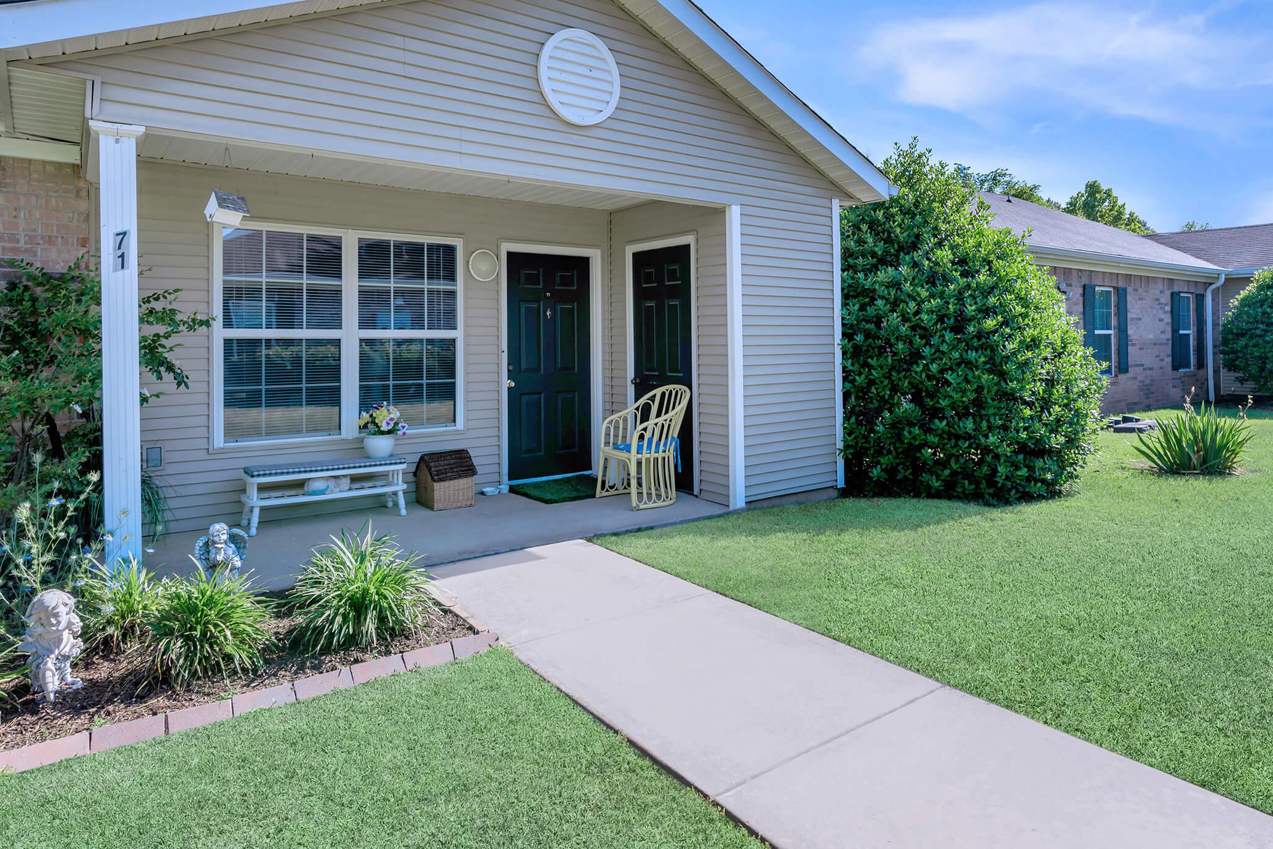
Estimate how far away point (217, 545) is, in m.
3.428
